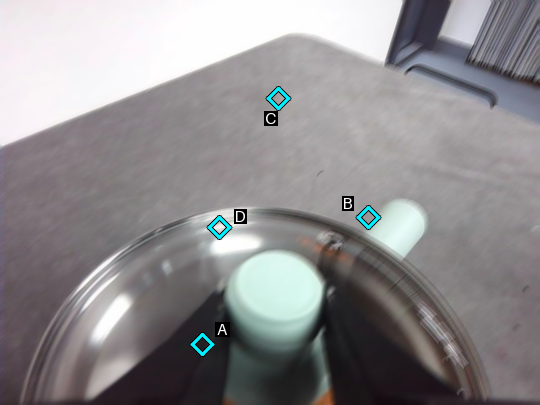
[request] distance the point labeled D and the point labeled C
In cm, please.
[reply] About 43.0 cm.
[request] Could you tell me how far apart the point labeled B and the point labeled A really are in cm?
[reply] Best guess: 35.7 cm.
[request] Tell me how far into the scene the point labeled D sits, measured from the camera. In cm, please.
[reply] 19.4 cm from the camera.
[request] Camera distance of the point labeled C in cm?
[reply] I'd estimate 58.7 cm.
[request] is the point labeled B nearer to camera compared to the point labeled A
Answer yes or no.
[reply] no
